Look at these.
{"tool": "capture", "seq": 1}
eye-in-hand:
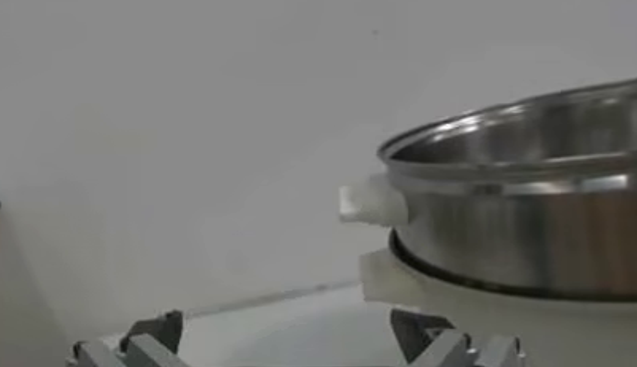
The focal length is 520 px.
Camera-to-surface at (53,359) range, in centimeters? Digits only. 72.6
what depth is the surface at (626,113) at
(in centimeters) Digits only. 47.3
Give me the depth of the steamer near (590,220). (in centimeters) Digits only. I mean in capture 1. 25.9
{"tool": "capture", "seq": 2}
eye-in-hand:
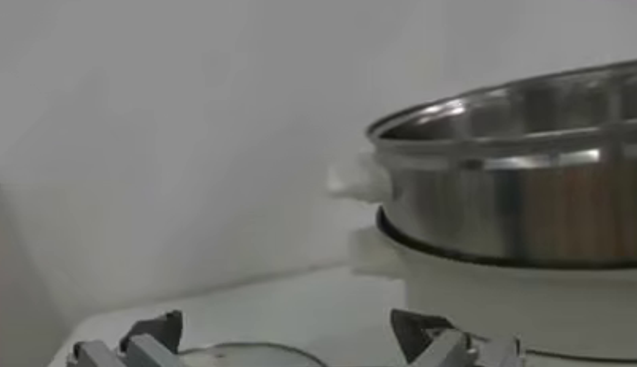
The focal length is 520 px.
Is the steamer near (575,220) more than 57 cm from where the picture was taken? No.
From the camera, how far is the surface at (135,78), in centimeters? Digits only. 67.1
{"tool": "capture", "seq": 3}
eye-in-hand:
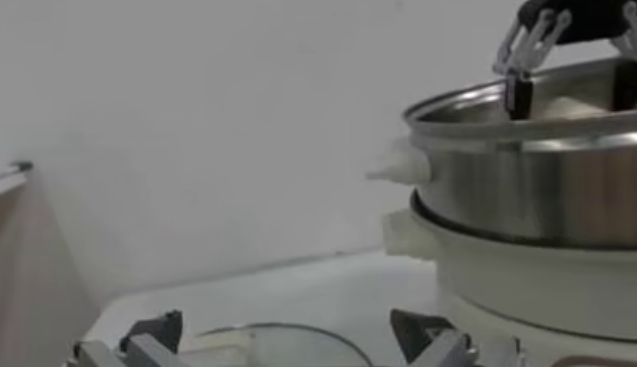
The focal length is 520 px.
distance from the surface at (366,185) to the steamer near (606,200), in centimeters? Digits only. 46.5
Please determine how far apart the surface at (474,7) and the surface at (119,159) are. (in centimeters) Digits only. 51.3
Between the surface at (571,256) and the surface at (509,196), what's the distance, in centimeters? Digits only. 4.5
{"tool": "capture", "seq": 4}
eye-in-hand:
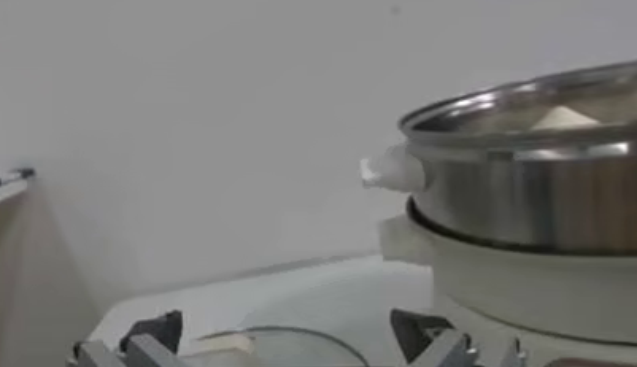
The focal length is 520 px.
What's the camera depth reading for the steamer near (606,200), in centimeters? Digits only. 28.9
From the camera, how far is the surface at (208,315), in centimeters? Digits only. 65.9
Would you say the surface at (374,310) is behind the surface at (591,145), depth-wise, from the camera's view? Yes.
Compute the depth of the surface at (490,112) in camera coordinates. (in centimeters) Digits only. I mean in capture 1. 49.6
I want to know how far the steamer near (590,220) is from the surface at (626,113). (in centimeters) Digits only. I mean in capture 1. 26.3
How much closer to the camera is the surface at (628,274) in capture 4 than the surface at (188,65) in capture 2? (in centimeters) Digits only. 37.9
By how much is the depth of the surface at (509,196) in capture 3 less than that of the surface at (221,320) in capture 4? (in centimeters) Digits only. 32.3
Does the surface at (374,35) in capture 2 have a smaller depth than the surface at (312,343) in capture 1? No.
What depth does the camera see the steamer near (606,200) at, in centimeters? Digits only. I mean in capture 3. 28.3
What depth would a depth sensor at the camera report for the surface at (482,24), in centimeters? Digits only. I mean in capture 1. 67.8
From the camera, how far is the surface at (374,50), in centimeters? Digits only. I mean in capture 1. 67.5
